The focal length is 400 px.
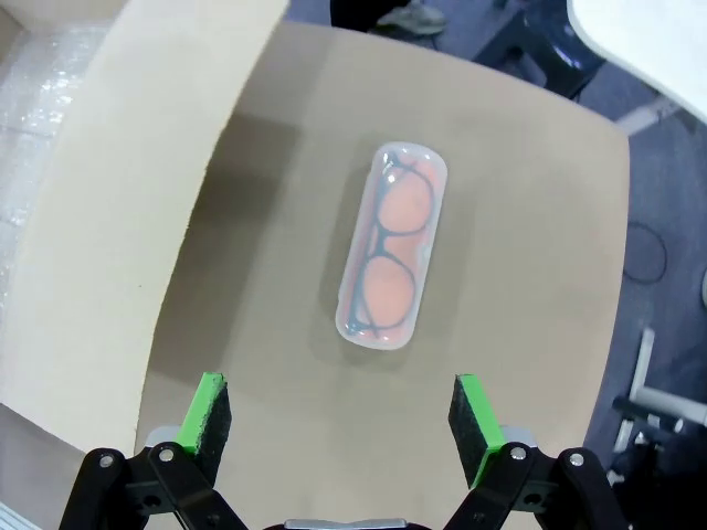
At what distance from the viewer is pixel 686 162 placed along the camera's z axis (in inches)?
46.75

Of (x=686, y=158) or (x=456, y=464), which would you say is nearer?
(x=456, y=464)

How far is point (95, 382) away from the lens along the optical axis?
0.210 meters

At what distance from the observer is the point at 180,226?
8.51 inches

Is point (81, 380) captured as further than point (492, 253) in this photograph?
No

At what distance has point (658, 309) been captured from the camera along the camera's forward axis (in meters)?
1.137

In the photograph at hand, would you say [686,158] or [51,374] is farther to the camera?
[686,158]

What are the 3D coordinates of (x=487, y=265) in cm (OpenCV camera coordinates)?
(11.2, -0.6, 32.3)

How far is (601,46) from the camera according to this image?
36.0 cm

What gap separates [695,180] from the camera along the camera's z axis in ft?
3.889

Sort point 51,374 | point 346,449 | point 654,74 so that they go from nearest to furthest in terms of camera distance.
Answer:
point 51,374 < point 346,449 < point 654,74

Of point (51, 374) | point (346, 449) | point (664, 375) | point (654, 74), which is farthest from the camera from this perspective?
point (664, 375)

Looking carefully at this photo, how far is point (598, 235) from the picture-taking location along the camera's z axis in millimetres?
330

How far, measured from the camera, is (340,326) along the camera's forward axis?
31.5 cm

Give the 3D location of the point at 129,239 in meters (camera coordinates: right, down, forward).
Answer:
(-0.135, -0.020, 0.214)

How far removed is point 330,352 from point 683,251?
1537mm

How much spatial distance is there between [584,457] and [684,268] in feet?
5.279

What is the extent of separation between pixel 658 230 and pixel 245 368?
1483mm

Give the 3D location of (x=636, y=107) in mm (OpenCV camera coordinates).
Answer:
(1092, -638, 1177)

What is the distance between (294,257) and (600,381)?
0.307 meters

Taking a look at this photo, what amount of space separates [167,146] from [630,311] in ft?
4.612

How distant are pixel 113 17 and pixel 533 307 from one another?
0.493 metres

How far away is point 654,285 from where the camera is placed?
1.140 m
